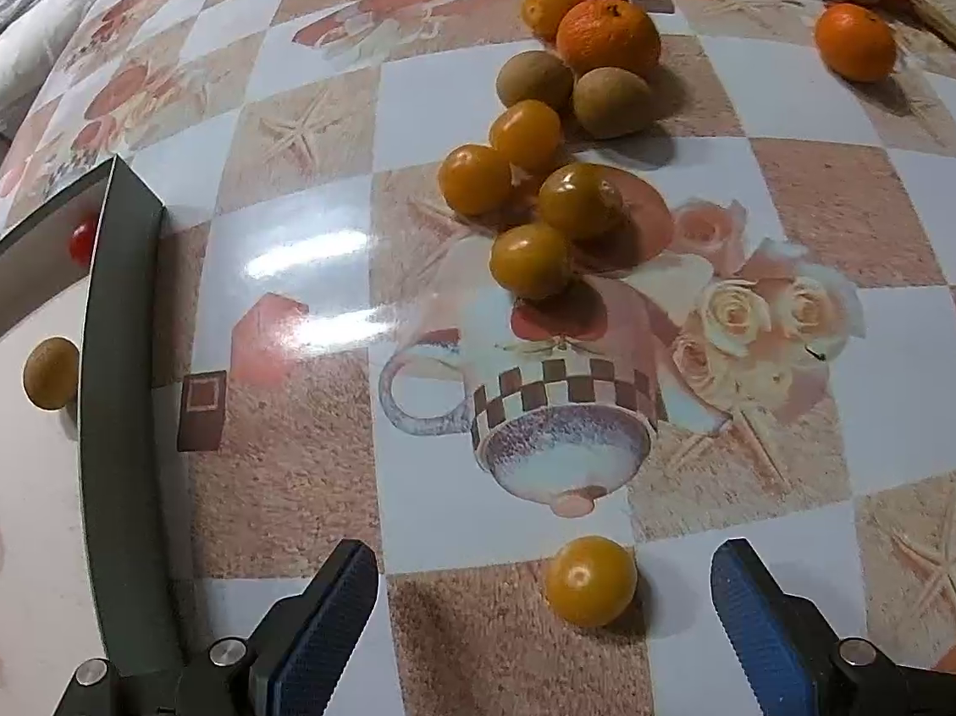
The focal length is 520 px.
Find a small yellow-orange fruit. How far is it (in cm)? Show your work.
Position in the image: (592, 581)
Edges: (546, 568), (634, 597)
Size in the image = √((634 − 546)² + (597 − 568)²) = 93 px
Physical size ≈ 2.1 cm
Distance from the camera = focal length × physical size / size in the image = 520 × 2.1 / 93 = 11.7 cm
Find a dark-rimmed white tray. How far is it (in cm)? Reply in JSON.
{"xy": [118, 351], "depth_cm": 12.5}
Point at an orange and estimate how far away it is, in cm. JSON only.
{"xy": [606, 35], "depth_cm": 14.0}
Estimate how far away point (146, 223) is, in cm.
14.8
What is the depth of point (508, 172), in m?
0.14
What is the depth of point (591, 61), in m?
0.15
